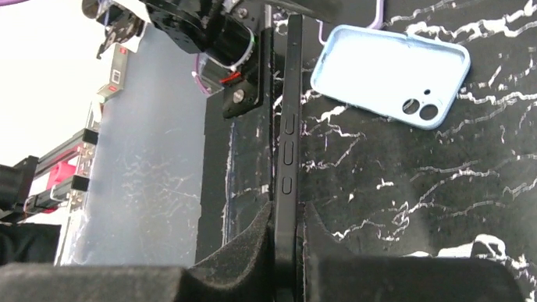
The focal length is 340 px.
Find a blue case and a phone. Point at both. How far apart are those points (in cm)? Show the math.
Blue case: at (394, 73), depth ≈ 33.2 cm
Phone: at (368, 5), depth ≈ 36.4 cm
Difference across the image ≈ 8.6 cm
Depth difference = 36.4 − 33.2 = 3.2 cm
Total distance = √(difference across the image² + depth difference²) = √(8.6² + 3.2²) = 9.2 cm
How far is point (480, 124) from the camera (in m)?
0.27
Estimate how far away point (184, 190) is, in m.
0.48
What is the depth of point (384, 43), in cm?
34.9
